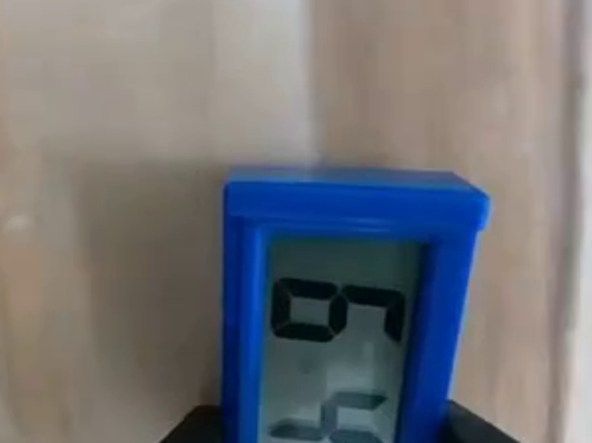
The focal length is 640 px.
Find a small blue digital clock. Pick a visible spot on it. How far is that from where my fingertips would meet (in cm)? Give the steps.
Where the fingertips would meet: at (339, 426), depth ≈ 10.9 cm
Small blue digital clock: at (357, 366), depth ≈ 9.1 cm
Ahead = object depth − fingertip depth = 9.1 − 10.9 = -1.8 cm
Right of the fingertips ≈ 0.1 cm
Down from the fingertips ≈ -1.1 cm
Total distance = √(ahead² + right² + down²) = √((-1.8)² + 0.1² + (-1.1)²) = 2.1 cm
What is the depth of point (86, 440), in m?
0.114
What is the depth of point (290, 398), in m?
0.093
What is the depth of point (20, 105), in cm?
9.4
